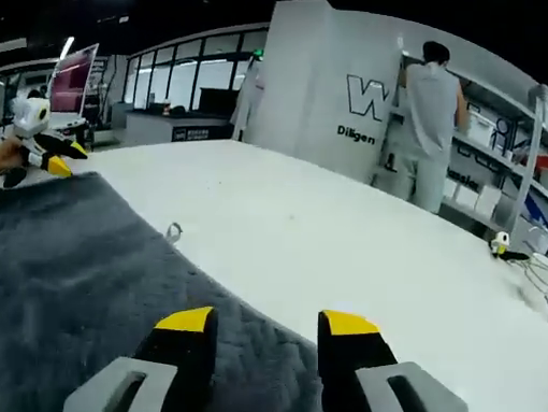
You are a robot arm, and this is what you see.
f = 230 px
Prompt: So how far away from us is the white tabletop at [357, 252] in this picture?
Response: It's roughly 39.2 cm from the lens.

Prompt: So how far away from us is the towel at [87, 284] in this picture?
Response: It's roughly 17.5 cm from the lens.

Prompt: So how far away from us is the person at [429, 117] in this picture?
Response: It's roughly 117.6 cm from the lens.

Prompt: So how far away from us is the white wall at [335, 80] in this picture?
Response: It's roughly 230.9 cm from the lens.

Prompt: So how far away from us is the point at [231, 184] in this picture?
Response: It's roughly 57.1 cm from the lens.

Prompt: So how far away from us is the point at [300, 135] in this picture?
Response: It's roughly 267.4 cm from the lens.

